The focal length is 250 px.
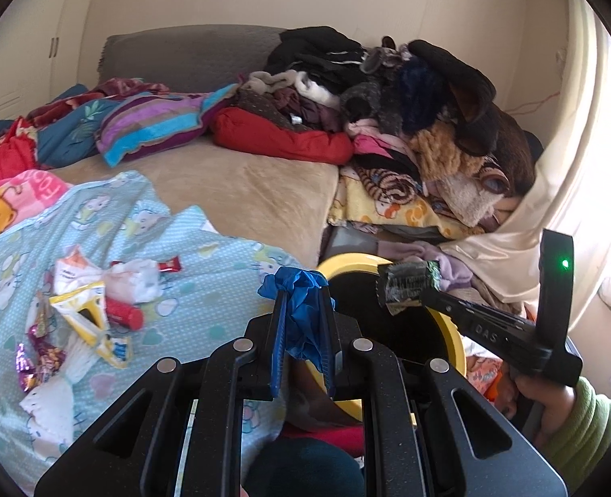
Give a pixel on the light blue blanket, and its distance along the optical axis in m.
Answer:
(203, 273), 0.325 m

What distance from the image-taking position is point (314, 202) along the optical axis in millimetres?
639

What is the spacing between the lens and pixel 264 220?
487mm

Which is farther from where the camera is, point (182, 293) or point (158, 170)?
point (158, 170)

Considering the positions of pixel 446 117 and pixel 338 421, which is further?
pixel 446 117

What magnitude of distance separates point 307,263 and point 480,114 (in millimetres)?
685

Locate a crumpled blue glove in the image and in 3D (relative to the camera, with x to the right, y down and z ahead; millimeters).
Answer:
(300, 305), at (-2, 26, 112)

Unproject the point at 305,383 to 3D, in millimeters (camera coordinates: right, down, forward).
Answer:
(1, 177, 290)

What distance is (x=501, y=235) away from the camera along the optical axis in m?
0.701

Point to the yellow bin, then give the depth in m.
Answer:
(455, 346), 0.316 m

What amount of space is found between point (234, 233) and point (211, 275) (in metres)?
0.123

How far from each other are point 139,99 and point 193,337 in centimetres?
80.6

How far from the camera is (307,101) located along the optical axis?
2.746 feet

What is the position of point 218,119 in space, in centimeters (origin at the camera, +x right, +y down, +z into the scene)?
(-29.7, -43.7, 72.9)

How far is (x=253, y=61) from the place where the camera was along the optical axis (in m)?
1.124

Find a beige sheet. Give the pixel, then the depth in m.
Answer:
(252, 192), 0.566 m

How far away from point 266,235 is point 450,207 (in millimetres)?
718

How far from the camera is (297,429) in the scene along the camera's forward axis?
0.384 m

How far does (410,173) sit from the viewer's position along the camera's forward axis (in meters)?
0.821

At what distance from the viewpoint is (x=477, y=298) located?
582mm

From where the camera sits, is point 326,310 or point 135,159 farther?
point 135,159
